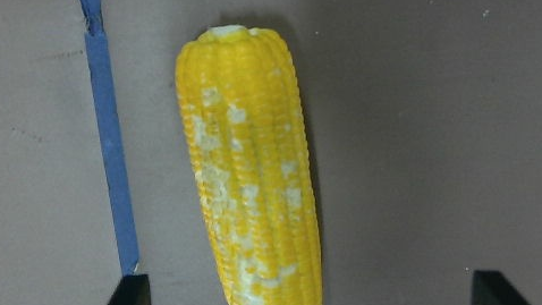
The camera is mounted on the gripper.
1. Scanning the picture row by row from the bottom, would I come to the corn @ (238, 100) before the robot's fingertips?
No.
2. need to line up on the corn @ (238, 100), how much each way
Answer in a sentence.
Go 2.3 cm to the left and 5.3 cm up.
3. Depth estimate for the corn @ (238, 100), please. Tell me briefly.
Approximately 19.0 cm.
